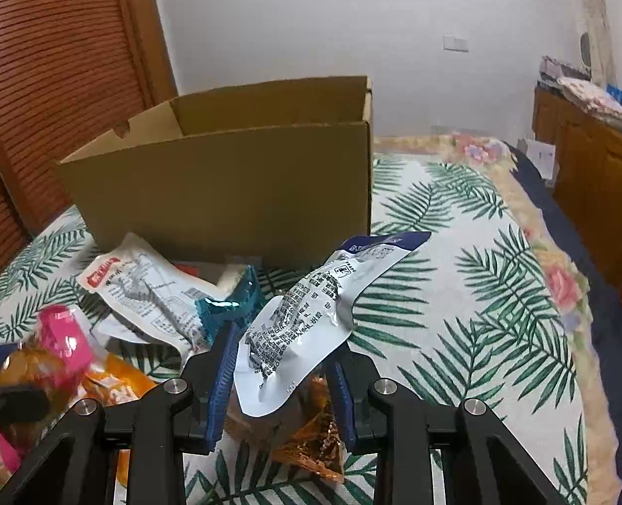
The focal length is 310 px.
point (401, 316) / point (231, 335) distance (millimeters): 142
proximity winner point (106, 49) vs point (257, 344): point (257, 344)
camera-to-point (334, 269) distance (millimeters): 119
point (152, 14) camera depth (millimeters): 1442
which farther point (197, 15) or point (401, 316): point (197, 15)
